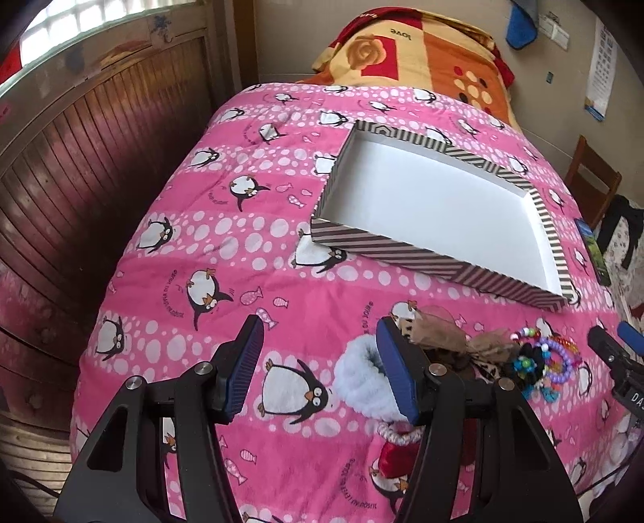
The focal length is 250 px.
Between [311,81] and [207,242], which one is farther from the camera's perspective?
[311,81]

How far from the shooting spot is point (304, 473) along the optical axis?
0.446 feet

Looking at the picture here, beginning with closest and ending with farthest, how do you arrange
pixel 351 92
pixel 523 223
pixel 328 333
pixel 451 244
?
pixel 328 333
pixel 451 244
pixel 523 223
pixel 351 92

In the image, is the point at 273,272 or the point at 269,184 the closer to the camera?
the point at 273,272

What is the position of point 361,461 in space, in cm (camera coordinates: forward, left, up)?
(14.3, -3.2, -15.0)

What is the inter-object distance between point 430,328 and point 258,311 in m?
0.140

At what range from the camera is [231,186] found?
0.926 feet

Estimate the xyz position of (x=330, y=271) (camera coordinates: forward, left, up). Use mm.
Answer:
(228, -11, -7)

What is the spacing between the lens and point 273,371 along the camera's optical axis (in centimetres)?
17.9

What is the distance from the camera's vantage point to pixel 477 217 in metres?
0.279

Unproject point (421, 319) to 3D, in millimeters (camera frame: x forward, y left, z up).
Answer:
(169, -75, -41)

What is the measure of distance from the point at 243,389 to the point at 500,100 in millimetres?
785

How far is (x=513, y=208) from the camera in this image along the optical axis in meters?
0.298

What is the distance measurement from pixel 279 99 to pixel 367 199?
0.313 meters

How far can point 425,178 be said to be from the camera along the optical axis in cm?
31.3

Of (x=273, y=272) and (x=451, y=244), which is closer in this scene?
(x=273, y=272)

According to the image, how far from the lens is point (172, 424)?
0.477 feet

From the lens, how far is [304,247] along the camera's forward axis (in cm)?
24.3

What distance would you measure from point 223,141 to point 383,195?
25.9cm

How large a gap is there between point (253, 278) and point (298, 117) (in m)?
0.310

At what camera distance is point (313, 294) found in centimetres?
21.7

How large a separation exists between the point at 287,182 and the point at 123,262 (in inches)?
8.83

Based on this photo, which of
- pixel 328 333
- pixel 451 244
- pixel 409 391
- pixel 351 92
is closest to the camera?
pixel 409 391
